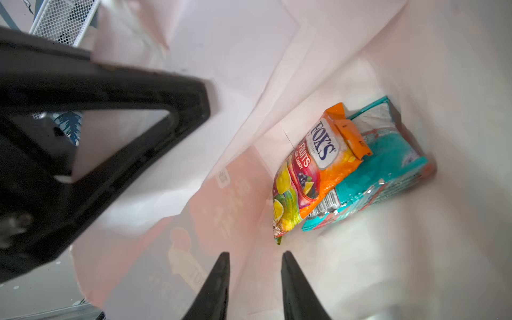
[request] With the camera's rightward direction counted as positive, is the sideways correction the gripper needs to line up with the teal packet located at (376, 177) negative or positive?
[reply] positive
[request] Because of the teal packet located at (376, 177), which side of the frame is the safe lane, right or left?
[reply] left
